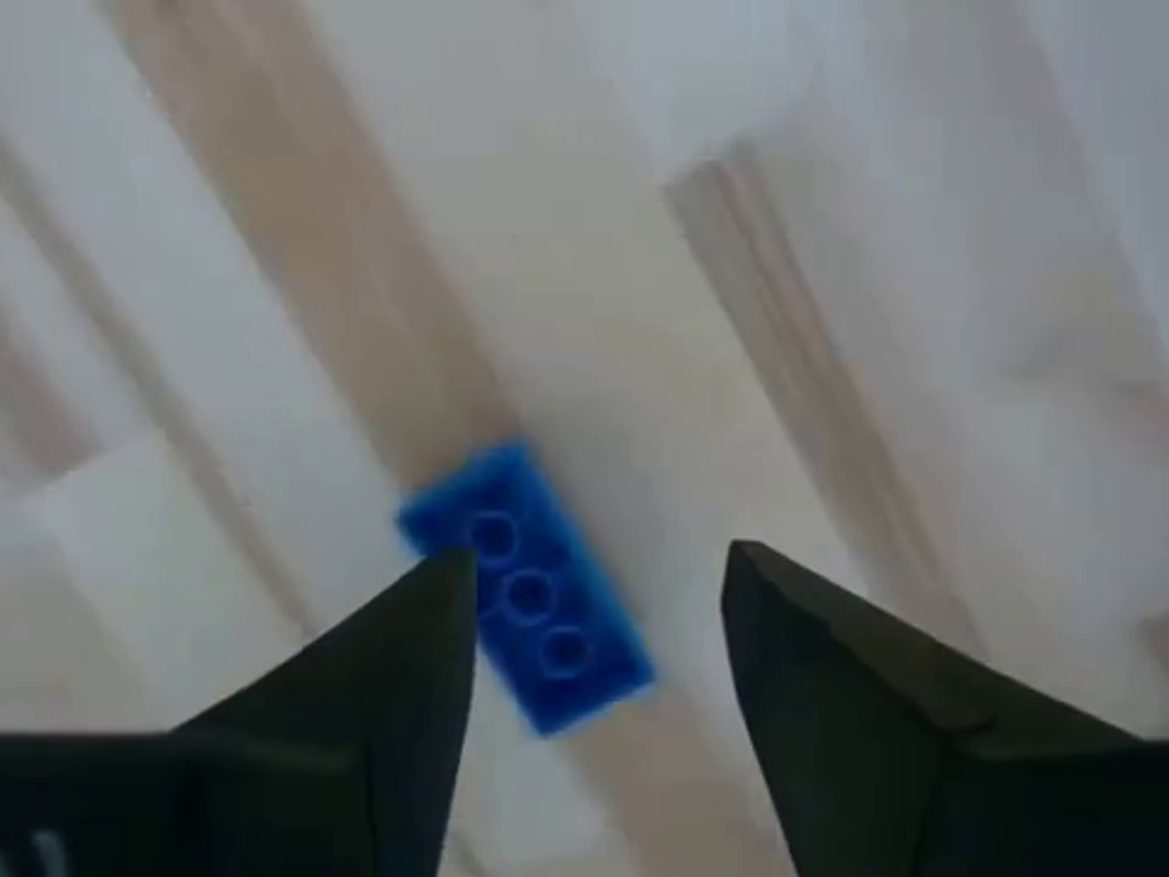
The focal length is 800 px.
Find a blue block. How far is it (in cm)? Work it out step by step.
Pixel: (556, 634)
Opposite edges: (454, 473), (601, 708)
Size in pixels = √((601 − 454)² + (708 − 473)²) = 277 px
Real size ≈ 7.0 cm
Depth = focal length × real size / size in pixels = 800 × 7.0 / 277 = 20.2 cm
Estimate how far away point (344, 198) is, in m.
0.185
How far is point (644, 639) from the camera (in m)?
0.212
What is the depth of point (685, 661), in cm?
21.4
